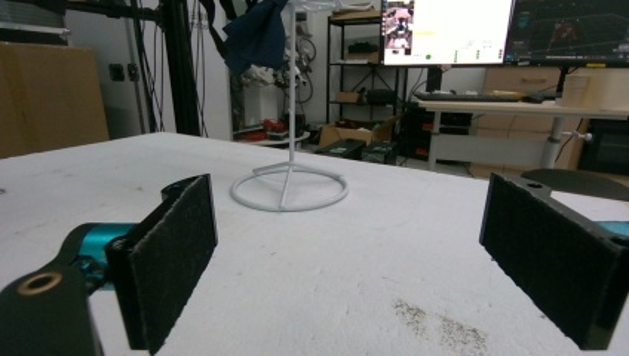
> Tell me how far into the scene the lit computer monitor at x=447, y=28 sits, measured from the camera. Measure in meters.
1.56 m
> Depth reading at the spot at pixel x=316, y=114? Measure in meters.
3.54 m
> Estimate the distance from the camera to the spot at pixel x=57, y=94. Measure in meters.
1.72 m
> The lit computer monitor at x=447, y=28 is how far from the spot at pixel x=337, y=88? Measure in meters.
1.91 m
